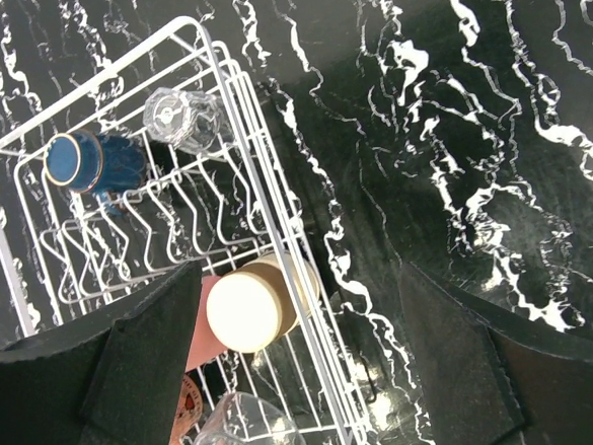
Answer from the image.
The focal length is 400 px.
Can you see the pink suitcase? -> no
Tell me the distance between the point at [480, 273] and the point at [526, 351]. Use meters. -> 0.307 m
